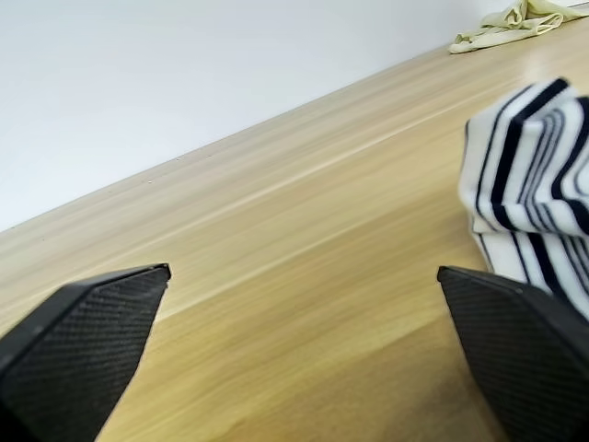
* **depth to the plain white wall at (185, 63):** 53 cm
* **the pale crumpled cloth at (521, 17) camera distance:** 47 cm
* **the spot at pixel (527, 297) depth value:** 6 cm
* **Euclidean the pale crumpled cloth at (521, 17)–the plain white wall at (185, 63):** 60 cm
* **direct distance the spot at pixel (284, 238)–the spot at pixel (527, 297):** 15 cm
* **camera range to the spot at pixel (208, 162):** 46 cm
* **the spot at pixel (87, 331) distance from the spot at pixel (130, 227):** 31 cm
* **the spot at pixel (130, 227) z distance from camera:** 33 cm
